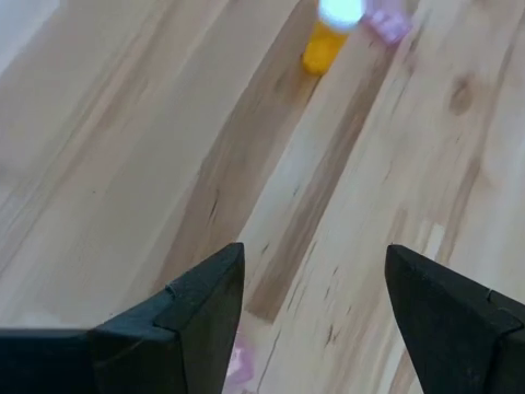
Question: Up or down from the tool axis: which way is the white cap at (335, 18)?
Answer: Up.

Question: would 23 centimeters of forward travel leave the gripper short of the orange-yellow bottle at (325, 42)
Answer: No.

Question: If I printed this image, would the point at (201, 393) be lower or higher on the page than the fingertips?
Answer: Lower.

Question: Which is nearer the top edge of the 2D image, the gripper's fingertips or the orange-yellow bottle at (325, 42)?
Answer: The orange-yellow bottle at (325, 42).

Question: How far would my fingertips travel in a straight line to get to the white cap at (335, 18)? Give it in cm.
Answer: Approx. 16.3 centimeters.

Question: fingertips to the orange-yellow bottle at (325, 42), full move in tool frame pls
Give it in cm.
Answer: Right: 1.2 centimeters, up: 7.4 centimeters, forward: 15.8 centimeters.

